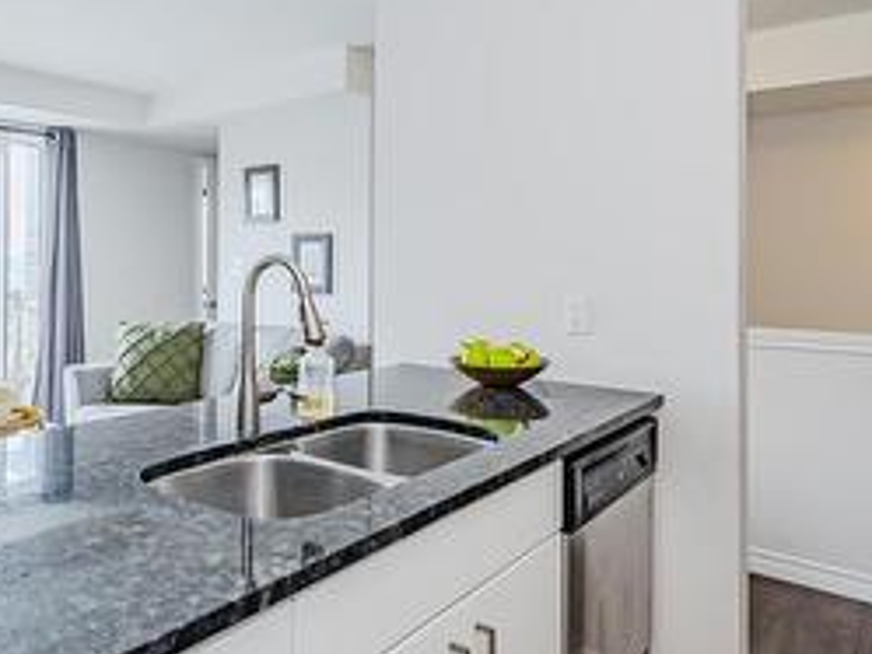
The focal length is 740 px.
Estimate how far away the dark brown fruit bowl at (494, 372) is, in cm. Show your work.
Endpoints: (453, 364), (547, 366)
Physical size ≈ 26.3 cm
Size in the image = √((547 − 453)² + (366 − 364)²) = 94 px
Distance = focal length × physical size ÷ size in the image = 740 × 26.3 ÷ 94 = 207.0 cm
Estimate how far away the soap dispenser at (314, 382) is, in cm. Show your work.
Endpoints: (314, 343), (313, 420)
Physical size ≈ 19.0 cm
Size in the image = √((314 − 313)² + (420 − 343)²) = 77 px
Distance = focal length × physical size ÷ size in the image = 740 × 19.0 ÷ 77 = 182.6 cm
